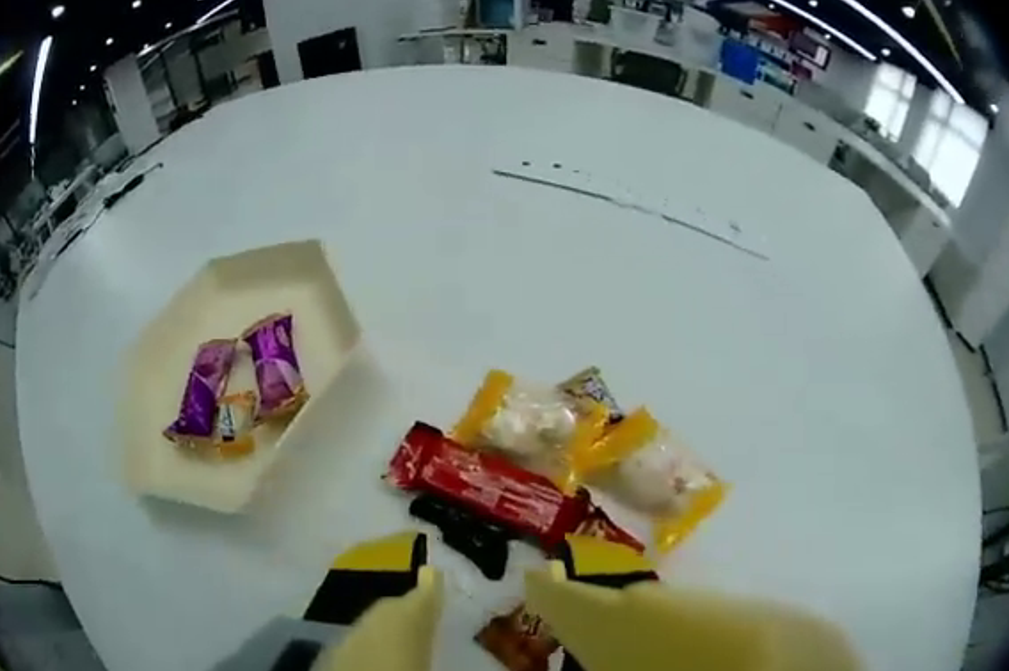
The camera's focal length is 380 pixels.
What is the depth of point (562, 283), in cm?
25.5
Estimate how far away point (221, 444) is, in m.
0.174
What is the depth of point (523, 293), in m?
0.249
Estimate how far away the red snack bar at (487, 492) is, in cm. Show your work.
Actual size ≈ 2.8 cm
Opposite edges: (478, 514), (502, 458)
Apparent size = sqrt((502 - 478)^2 + (514 - 458)^2) = 61 px
Depth = focal length * actual size / apparent size = 380 * 2.8 / 61 = 17.4 cm
